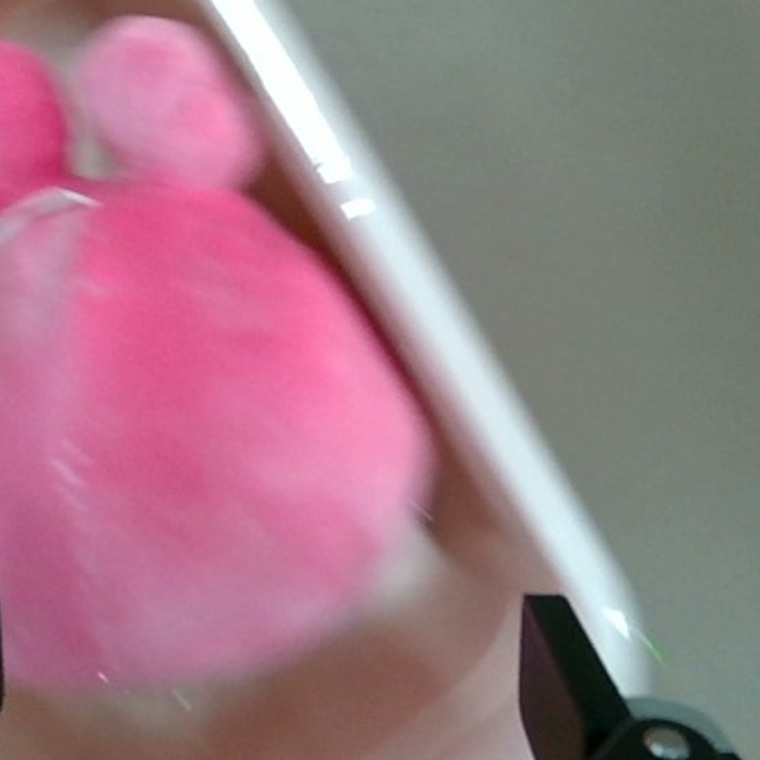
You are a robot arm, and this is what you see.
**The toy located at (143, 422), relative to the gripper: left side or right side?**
left

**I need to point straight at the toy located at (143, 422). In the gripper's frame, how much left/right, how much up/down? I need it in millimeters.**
left: 33, then up: 23

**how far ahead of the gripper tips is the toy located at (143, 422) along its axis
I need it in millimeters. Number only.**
53

